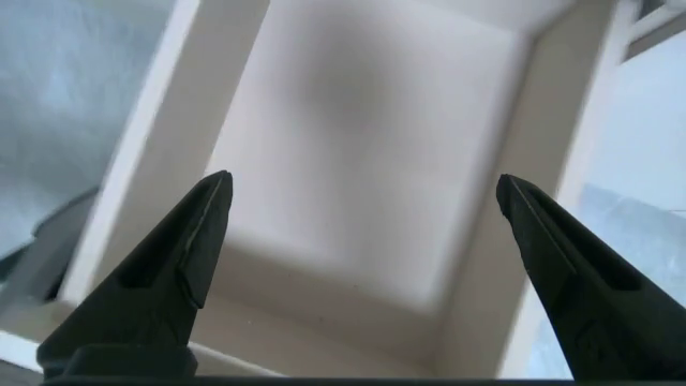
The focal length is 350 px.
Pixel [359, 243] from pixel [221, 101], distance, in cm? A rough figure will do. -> ~22 cm
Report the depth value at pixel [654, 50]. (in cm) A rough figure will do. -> ~30 cm
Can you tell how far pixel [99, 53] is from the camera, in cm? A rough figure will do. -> ~76 cm
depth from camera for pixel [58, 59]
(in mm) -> ~767 mm
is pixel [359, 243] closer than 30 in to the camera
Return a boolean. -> True
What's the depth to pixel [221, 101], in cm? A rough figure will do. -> ~38 cm
